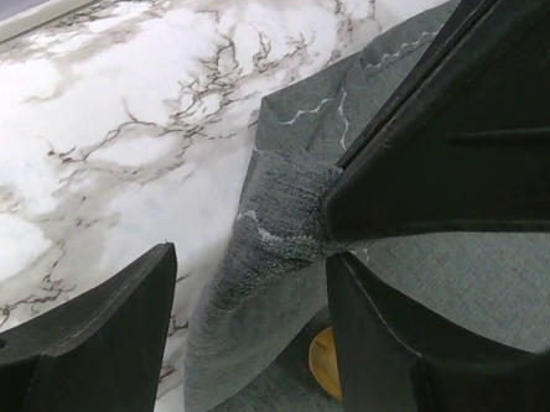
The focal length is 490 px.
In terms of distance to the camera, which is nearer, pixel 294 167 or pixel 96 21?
pixel 294 167

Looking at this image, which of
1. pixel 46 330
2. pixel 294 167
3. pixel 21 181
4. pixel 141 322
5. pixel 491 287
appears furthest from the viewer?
pixel 491 287

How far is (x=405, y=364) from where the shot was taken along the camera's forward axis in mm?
64

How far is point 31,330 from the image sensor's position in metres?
0.083

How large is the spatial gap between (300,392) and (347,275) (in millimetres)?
174

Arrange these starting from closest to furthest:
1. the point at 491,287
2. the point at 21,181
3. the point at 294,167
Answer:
the point at 294,167, the point at 21,181, the point at 491,287

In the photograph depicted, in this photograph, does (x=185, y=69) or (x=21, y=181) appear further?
(x=185, y=69)

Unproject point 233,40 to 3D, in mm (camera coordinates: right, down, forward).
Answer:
(-30, -120, 347)

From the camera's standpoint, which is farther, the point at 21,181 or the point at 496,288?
the point at 496,288

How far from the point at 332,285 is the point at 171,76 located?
23.9 cm

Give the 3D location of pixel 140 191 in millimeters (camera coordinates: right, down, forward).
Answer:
(-80, -9, 289)

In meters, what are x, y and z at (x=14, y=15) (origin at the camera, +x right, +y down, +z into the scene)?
(-0.172, -0.126, 0.313)

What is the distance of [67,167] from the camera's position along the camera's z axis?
0.930 feet

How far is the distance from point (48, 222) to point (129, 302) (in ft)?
0.647

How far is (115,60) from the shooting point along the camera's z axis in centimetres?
31.8

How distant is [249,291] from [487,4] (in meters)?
0.096

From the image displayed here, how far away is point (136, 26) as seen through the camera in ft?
1.088

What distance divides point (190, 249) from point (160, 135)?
0.252 ft

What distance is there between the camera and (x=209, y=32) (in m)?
0.345

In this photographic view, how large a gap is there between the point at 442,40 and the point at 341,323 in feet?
0.228

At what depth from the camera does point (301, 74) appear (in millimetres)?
352

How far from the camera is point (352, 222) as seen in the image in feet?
0.393

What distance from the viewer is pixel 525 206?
11.1 centimetres
